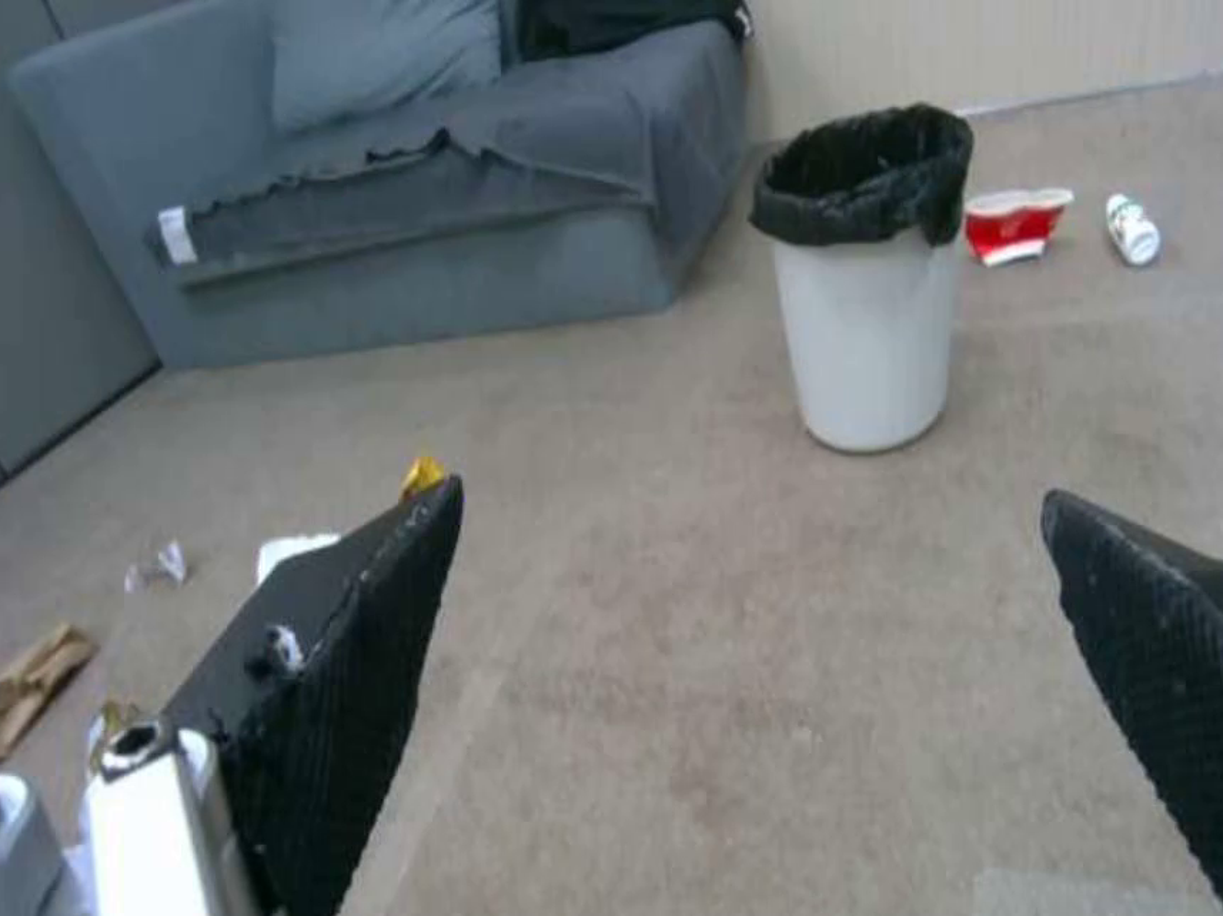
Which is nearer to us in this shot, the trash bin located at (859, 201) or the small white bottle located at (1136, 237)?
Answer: Should be the trash bin.
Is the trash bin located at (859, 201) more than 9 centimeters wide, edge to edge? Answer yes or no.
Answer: yes
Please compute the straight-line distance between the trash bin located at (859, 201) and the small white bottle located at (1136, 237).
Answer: About 571 millimeters.
